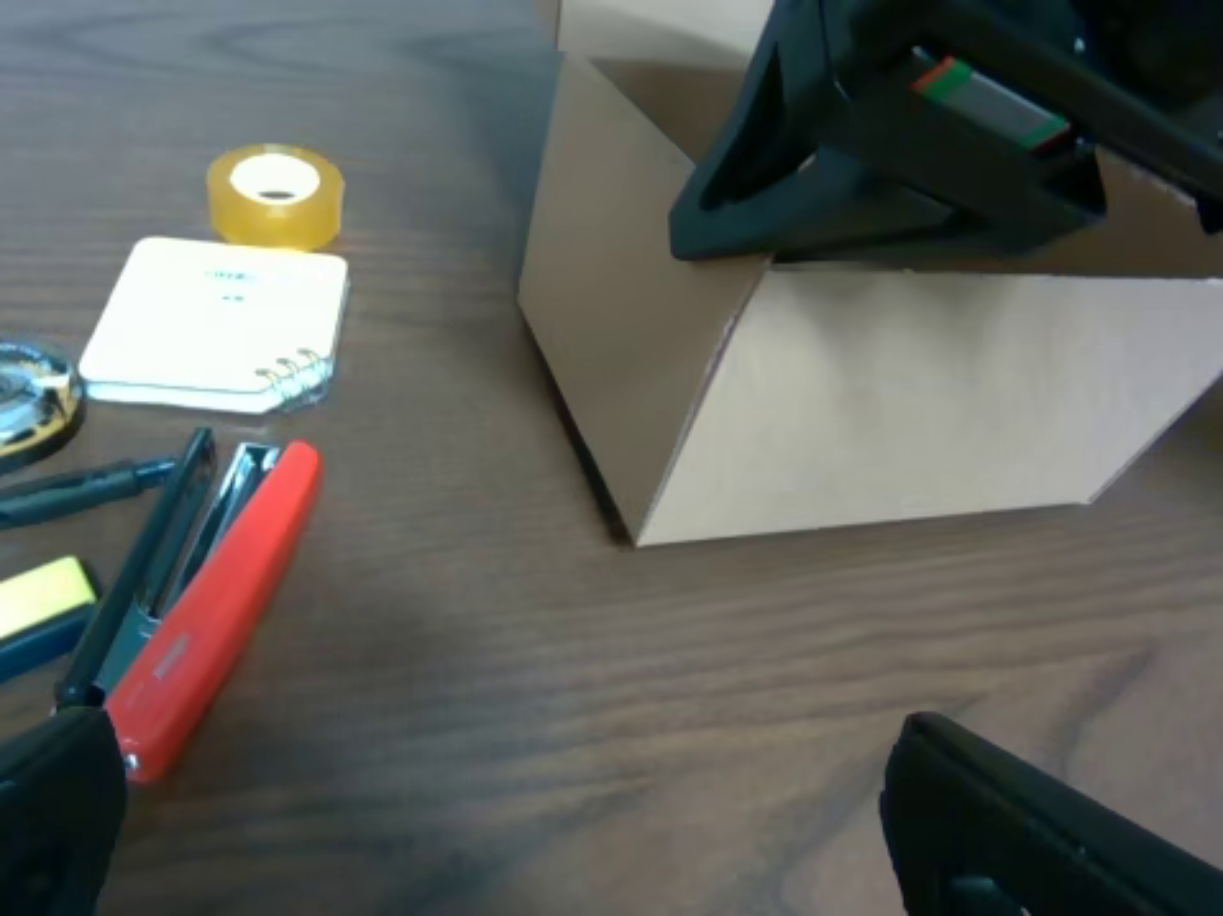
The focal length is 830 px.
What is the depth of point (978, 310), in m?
0.208
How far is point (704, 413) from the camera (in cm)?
21.8
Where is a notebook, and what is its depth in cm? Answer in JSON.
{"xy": [216, 333], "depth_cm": 28.8}
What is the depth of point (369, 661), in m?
0.233
